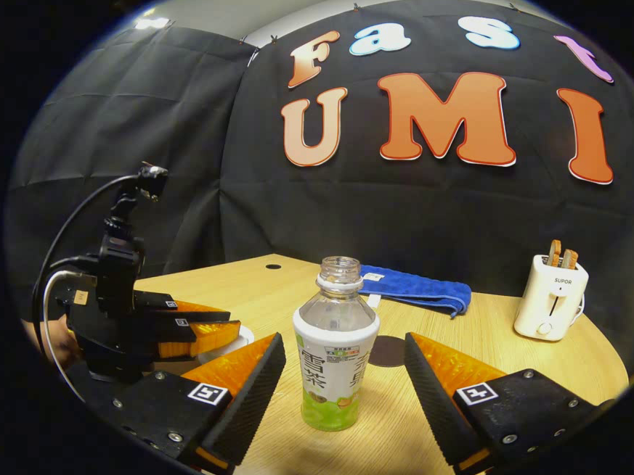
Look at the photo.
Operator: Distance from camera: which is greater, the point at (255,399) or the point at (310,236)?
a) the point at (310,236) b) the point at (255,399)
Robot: a) the point at (310,236)
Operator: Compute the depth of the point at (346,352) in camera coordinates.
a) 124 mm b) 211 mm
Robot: a) 124 mm
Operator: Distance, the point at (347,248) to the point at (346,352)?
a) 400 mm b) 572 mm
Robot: b) 572 mm
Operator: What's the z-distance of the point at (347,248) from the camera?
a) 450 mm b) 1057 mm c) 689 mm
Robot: c) 689 mm
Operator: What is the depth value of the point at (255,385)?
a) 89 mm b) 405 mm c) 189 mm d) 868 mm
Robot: a) 89 mm
